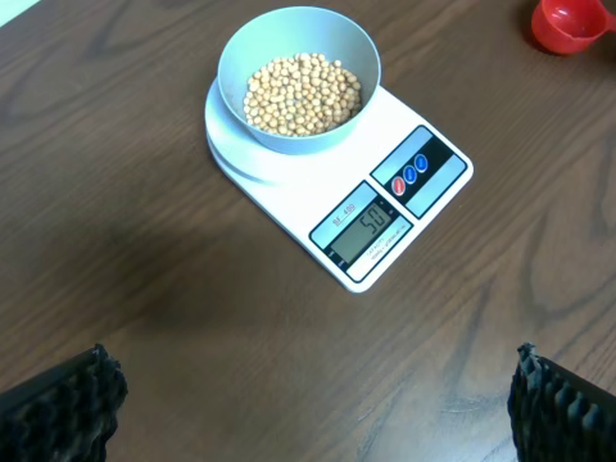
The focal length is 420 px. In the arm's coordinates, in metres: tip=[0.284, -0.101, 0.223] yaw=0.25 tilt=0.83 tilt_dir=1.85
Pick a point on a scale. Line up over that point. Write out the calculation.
Scale: pixel (420, 167)
Going straight down, the gripper lands at: (327, 388)
Offset right in the picture ≈ 0.078 m
Offset up in the picture ≈ 0.174 m
Picture right, in the arm's axes = (cos(yaw), sin(yaw)) = (cos(0.25), sin(0.25)) = (0.969, 0.247)
Picture up, in the arm's axes = (-sin(yaw), cos(yaw)) = (-0.247, 0.969)
Move = offset right × picture right + offset up × picture up = 0.078 × (0.969, 0.247) + 0.174 × (-0.247, 0.969) = (0.033, 0.188) m
New position = tip + move = (0.284, -0.101) + (0.033, 0.188) = (0.317, 0.087) m
Length of the move = √(0.033² + 0.188²) = 0.191 m
Lined up before the move (within 0.02 m)? 0.191 ≥ 0.02, so no
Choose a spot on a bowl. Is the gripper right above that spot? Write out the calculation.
Bowl: pixel (236, 51)
Going straight down, the gripper lands at: (327, 388)
Offset right in the picture ≈ -0.069 m
Offset up in the picture ≈ 0.244 m
Picture right, in the arm's axes = (cos(yaw), sin(yaw)) = (cos(0.25), sin(0.25)) = (0.969, 0.247)
Picture up, in the arm's axes = (-sin(yaw), cos(yaw)) = (-0.247, 0.969)
Move = offset right × picture right + offset up × picture up = -0.069 × (0.969, 0.247) + 0.244 × (-0.247, 0.969) = (-0.127, 0.219) m
New position = tip + move = (0.284, -0.101) + (-0.127, 0.219) = (0.157, 0.118) m
Length of the move = √((-0.127)² + 0.219²) = 0.253 m
Lined up (within 0.02 m)? 0.253 ≥ 0.02, so no
